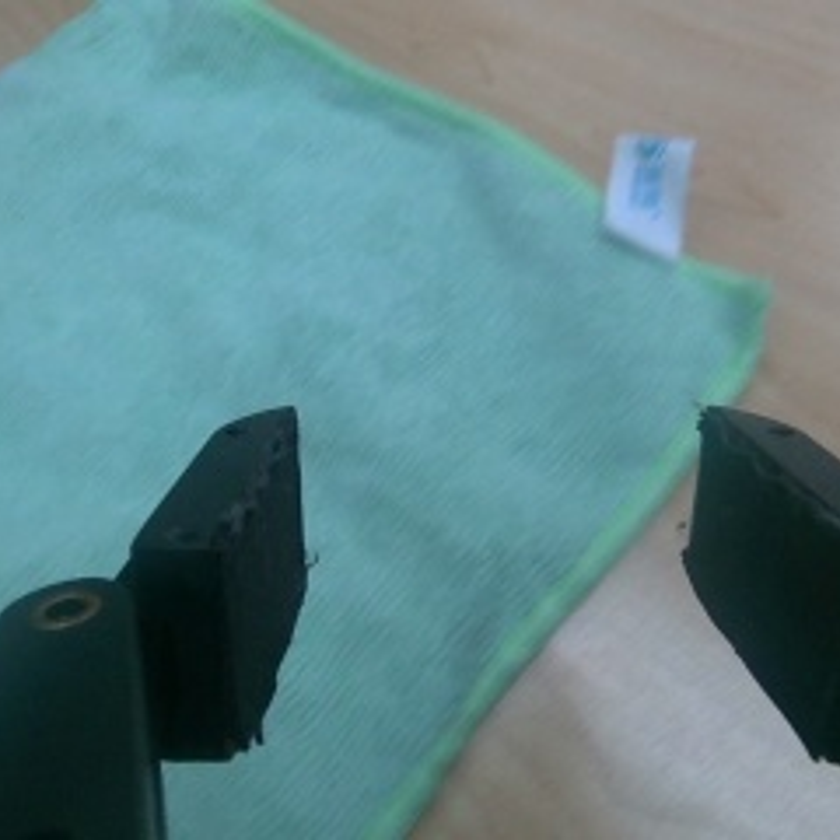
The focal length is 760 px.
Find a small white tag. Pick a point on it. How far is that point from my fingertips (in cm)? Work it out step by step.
Where the fingertips would meet: at (492, 463), depth ≈ 11.2 cm
Small white tag: at (649, 169), depth ≈ 22.8 cm
Ahead = object depth - fingertip depth = 22.8 - 11.2 = 11.6 cm
Right of the fingertips ≈ 5.6 cm
Down from the fingertips ≈ -8.1 cm
Total distance = sqrt(ahead^2 + right^2 + down^2) = sqrt(11.6^2 + 5.6^2 + (-8.1)^2) = 15.2 cm
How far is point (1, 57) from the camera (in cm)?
25.6
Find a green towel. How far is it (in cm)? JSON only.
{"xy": [204, 232], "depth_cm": 21.9}
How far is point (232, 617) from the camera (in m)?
0.069
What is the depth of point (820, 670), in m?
0.072
